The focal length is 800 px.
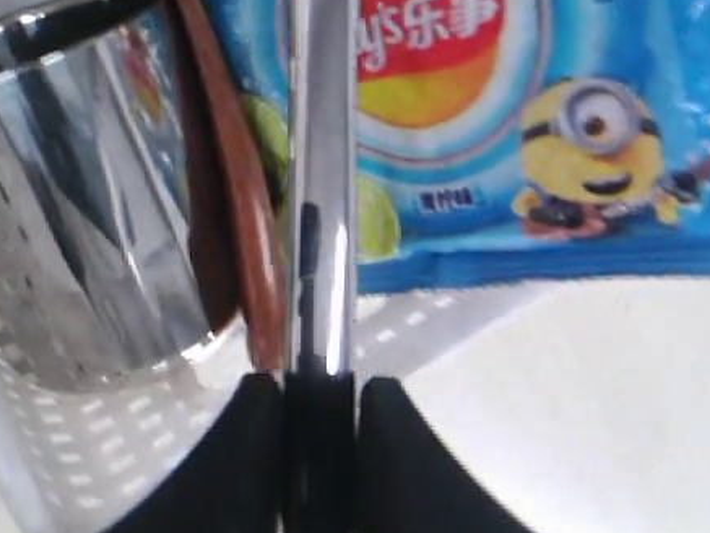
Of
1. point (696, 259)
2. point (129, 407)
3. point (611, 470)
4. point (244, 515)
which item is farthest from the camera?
point (611, 470)

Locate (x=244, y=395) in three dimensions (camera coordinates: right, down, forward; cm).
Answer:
(-1.5, 1.7, 10.7)

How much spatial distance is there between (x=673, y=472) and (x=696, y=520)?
2.38 inches

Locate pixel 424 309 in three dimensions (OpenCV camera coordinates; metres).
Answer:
(0.027, 0.017, 0.314)

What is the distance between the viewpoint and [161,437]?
25.9 centimetres

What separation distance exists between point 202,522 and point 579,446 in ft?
1.206

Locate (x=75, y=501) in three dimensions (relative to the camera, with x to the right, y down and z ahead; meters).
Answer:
(-0.087, 0.073, 0.249)

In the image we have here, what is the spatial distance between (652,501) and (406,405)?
421 mm

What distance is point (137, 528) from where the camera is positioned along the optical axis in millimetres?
74

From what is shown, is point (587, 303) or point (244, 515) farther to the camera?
point (587, 303)

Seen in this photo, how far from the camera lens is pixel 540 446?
0.394 metres

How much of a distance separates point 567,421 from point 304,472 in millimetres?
315

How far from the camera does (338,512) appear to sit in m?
0.110

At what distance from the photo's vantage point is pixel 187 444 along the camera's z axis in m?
0.266

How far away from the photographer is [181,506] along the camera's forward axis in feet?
0.259

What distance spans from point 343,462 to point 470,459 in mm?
266

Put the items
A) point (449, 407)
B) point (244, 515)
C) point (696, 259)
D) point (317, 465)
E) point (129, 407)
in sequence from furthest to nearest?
point (449, 407) → point (129, 407) → point (696, 259) → point (317, 465) → point (244, 515)

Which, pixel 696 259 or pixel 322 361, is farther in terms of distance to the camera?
pixel 696 259

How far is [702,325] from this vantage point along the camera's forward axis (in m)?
0.448

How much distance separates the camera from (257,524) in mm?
83

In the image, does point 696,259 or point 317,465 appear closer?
point 317,465

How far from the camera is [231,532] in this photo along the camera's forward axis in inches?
2.95
